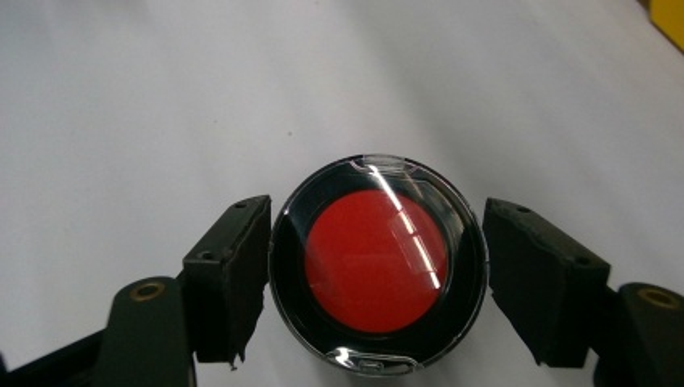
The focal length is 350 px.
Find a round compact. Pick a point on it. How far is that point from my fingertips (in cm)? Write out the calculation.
Where the fingertips would meet: at (368, 220), depth ≈ 11.2 cm
Round compact: at (378, 253), depth ≈ 8.2 cm
Forward = object depth − fingertip depth = 8.2 − 11.2 = -3.0 cm
Right of the fingertips ≈ 0.0 cm
Down from the fingertips ≈ 0.6 cm
Straight-line distance = √(forward² + right² + down²) = √((-3.0)² + 0.0² + 0.6²) = 3.1 cm
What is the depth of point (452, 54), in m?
0.158
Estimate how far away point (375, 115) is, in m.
0.150
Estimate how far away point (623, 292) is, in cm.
6.1
